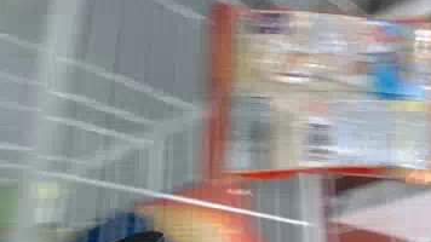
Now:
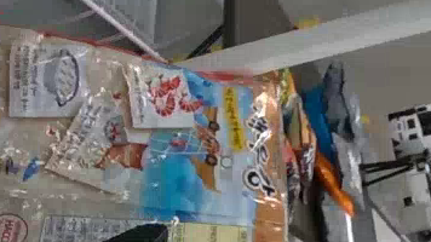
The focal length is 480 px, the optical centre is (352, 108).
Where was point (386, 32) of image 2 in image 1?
out of view
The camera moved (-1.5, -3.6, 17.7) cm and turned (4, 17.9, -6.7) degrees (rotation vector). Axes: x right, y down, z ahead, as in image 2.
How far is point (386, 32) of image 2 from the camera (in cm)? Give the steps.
Match in image 1: out of view, so can't triangulate
Depth by eye ≈ 27.6 cm
